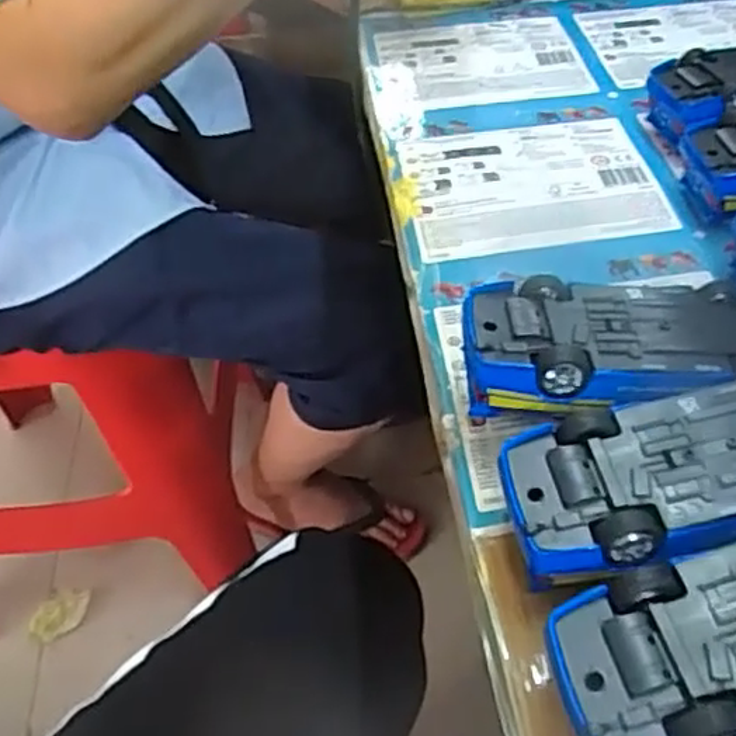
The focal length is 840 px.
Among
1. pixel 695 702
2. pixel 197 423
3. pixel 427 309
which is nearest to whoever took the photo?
pixel 695 702

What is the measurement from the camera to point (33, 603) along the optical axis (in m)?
1.125

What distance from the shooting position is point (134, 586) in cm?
111.6

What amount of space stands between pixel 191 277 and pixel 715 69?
42.0 cm

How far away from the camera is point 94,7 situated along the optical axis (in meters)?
0.463

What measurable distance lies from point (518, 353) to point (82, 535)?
0.760 m

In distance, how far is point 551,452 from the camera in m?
0.288

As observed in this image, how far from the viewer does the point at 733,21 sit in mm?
563

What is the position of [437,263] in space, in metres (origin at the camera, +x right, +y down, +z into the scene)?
(0.035, -0.052, 0.412)

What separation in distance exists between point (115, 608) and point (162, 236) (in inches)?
23.44

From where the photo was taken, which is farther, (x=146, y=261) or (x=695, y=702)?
(x=146, y=261)

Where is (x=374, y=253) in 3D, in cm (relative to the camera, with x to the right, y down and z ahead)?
(0.6, -10.2, 73.8)

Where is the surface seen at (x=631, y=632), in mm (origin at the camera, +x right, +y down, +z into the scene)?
(76, 76, 246)

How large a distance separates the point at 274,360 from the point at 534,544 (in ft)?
1.657

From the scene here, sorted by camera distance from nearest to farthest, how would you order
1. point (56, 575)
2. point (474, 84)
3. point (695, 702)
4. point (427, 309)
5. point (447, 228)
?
point (695, 702) < point (427, 309) < point (447, 228) < point (474, 84) < point (56, 575)

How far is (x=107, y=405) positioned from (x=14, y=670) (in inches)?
17.28

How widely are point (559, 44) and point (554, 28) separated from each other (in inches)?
0.83

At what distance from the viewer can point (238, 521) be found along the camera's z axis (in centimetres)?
105.3

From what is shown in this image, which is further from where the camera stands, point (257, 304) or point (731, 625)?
point (257, 304)

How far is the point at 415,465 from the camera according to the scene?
1197mm

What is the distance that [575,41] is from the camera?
1.808 ft

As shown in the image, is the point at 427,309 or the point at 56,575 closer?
the point at 427,309

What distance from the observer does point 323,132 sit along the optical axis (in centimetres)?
87.2
